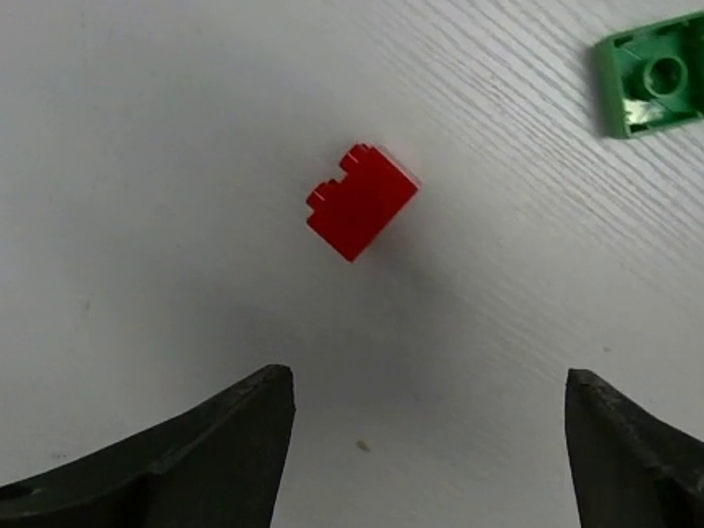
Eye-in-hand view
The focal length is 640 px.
Would it be a mistake to describe the green lego located at (657, 70) as being to the left of the red lego located at (358, 204) in this photo?
yes
With zero at the image's left edge, would a horizontal ruler reading at the green lego located at (657, 70) exceed one at the red lego located at (358, 204)?
yes
